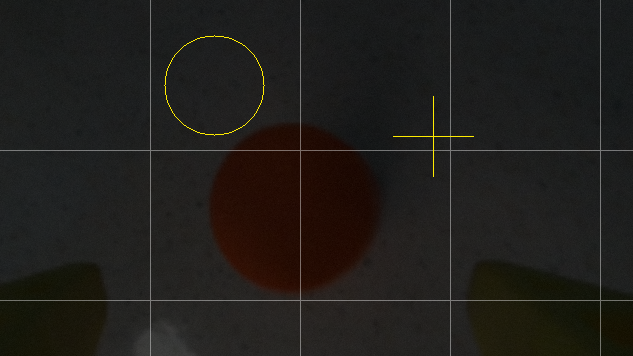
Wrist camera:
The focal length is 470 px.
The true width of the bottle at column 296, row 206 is 5.0 centimetres.
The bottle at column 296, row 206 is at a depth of 13.7 centimetres.
